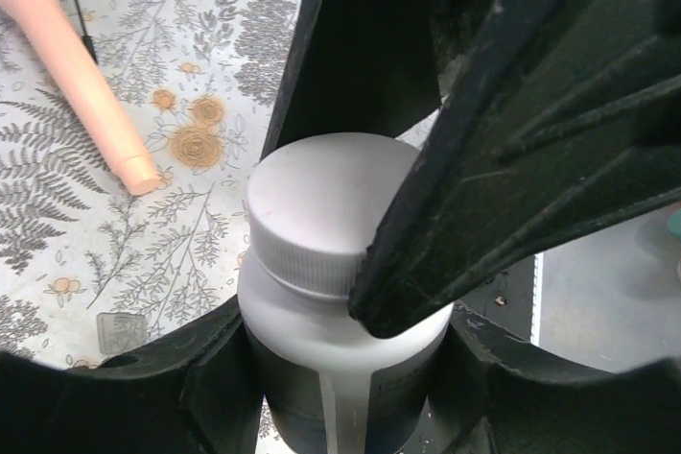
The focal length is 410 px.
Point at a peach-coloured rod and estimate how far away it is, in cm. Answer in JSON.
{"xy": [125, 151], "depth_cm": 31.6}
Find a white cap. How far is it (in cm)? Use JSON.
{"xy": [325, 181], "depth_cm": 7.8}
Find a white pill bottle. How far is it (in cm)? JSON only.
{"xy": [342, 378], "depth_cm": 8.5}
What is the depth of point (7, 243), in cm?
29.2
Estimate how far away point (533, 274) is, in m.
0.44
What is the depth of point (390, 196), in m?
0.08
